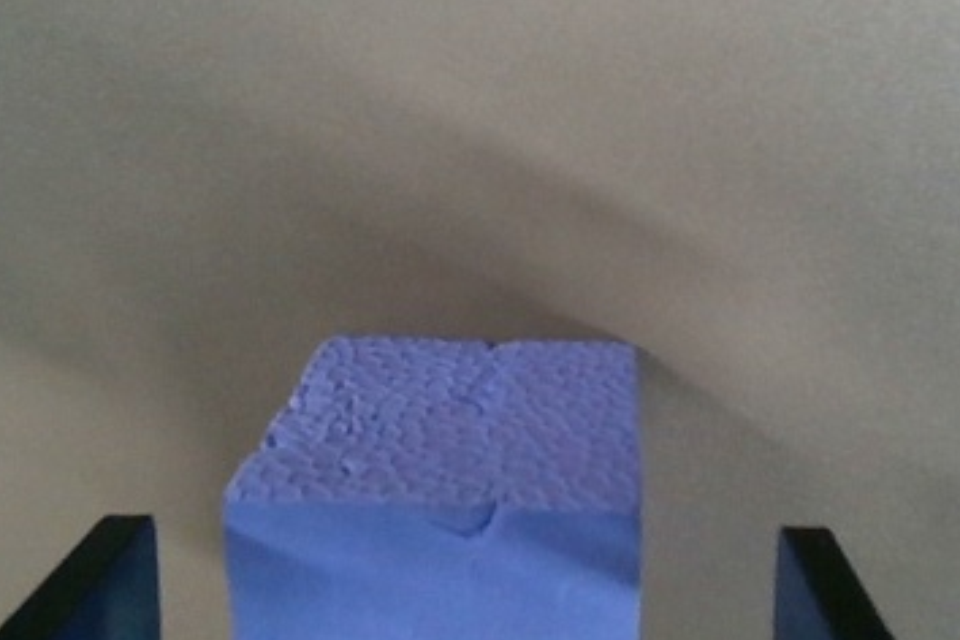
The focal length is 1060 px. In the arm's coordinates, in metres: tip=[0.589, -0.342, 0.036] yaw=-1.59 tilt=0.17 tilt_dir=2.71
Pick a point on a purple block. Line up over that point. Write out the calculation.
Purple block: at (437, 606)
Where the gripper would land: (468, 577)
Offset right in the picture ~ -0.003 m
Offset up in the picture ~ 0.006 m (measured in the arm's xy plane; from this camera angle, the point appears below the landing spot)
Picture right, in the arm's axes = (cos(yaw), sin(yaw)) = (cos(-1.59), sin(-1.59)) = (-0.019, -1.000)
Picture up, in the arm's axes = (-sin(yaw), cos(yaw)) = (1.000, -0.019)
Move = offset right * picture right + offset up * picture up = -0.003 * (-0.019, -1.000) + 0.006 * (1.000, -0.019) = (0.006, 0.003) m
Goal = tip + move = (0.589, -0.342) + (0.006, 0.003) = (0.595, -0.339) m
Distance to move = sqrt(0.006**2 + 0.003**2) = 0.007 m
Lined up before the move (within 0.02 m)? 0.007 < 0.02, so yes
